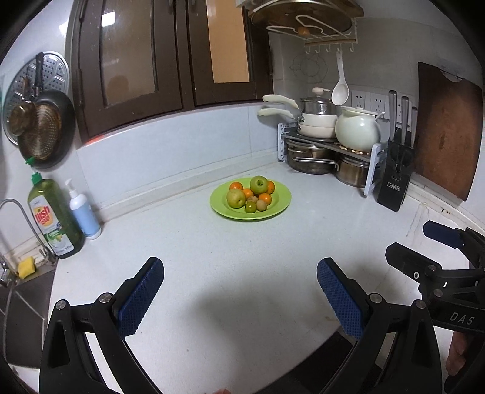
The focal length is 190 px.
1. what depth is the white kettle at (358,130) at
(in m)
0.42 m
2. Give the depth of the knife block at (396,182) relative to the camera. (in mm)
391 mm
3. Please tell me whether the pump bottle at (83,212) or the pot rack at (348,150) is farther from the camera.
the pot rack
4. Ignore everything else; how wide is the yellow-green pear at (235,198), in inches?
2 in
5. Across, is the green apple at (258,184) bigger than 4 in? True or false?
false
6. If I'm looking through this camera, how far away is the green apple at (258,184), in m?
0.48 m
